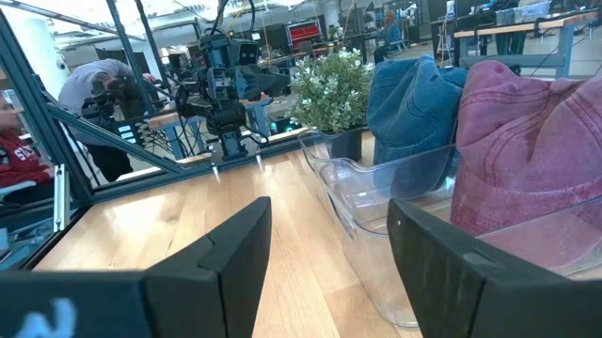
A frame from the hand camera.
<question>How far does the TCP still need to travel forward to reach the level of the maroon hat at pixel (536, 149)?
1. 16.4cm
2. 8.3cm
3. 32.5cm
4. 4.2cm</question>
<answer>1</answer>
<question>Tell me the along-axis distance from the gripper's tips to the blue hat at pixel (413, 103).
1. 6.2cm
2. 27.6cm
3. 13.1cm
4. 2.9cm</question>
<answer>2</answer>
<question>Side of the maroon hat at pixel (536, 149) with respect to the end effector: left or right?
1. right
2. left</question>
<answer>1</answer>
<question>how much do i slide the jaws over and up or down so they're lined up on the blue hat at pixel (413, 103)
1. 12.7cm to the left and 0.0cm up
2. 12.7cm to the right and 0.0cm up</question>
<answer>2</answer>
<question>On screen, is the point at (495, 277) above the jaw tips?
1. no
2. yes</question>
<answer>1</answer>
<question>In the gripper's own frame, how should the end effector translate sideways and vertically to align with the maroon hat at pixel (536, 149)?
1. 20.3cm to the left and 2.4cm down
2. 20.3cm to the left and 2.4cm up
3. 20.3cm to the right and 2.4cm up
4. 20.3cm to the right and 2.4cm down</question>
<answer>4</answer>
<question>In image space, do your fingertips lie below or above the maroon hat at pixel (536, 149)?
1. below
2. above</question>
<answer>1</answer>
